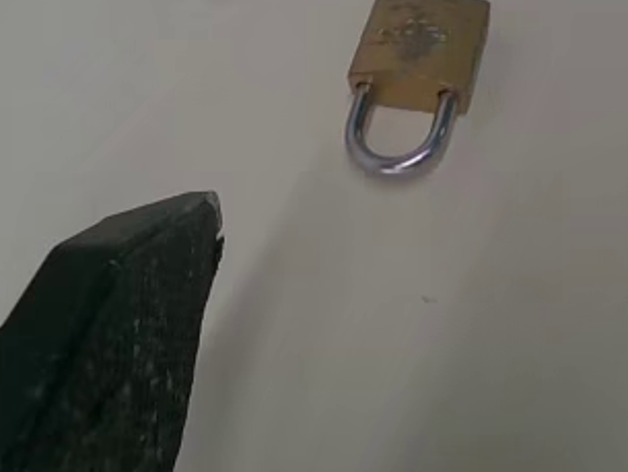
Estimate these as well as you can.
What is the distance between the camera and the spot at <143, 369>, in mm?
82 mm.
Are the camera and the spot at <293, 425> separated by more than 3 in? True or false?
true
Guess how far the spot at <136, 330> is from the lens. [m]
Roughly 0.081 m from the viewpoint.
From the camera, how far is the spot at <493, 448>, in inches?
It's roughly 4.8 in from the lens.
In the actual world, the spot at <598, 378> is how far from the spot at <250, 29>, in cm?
Roughly 10.1 cm.
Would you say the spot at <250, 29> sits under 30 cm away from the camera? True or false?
true
